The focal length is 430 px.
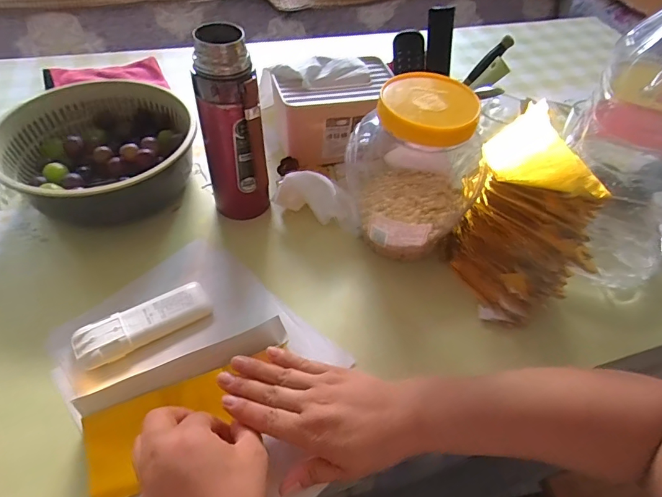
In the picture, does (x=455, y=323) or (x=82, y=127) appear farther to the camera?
(x=82, y=127)

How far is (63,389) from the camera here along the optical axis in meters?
0.408

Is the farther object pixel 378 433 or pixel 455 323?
pixel 455 323

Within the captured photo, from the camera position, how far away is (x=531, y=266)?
1.473ft

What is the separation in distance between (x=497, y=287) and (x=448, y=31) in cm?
36.9

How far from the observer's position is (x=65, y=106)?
0.579 metres

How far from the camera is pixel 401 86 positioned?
0.417 metres

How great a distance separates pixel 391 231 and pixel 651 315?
31.7 cm

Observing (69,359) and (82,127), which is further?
(82,127)

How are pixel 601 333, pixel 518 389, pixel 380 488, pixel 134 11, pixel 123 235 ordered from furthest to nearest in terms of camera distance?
pixel 134 11
pixel 380 488
pixel 123 235
pixel 601 333
pixel 518 389

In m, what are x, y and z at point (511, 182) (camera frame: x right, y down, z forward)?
(0.185, -0.067, 0.435)

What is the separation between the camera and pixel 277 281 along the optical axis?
0.490m

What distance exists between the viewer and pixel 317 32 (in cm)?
130.3

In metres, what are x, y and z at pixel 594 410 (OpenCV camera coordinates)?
(0.201, 0.124, 0.322)

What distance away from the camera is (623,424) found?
1.034 feet

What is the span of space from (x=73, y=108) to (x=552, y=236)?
0.601 m

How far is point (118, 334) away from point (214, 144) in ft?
0.719

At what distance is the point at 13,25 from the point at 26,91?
56.7 cm

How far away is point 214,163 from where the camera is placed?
50.8cm

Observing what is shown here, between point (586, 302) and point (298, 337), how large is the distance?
0.333 meters

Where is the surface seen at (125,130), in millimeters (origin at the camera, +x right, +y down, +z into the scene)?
(-279, -161, 606)

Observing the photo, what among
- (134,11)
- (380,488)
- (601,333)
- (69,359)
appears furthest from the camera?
(134,11)

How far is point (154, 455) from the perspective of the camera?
1.034 feet
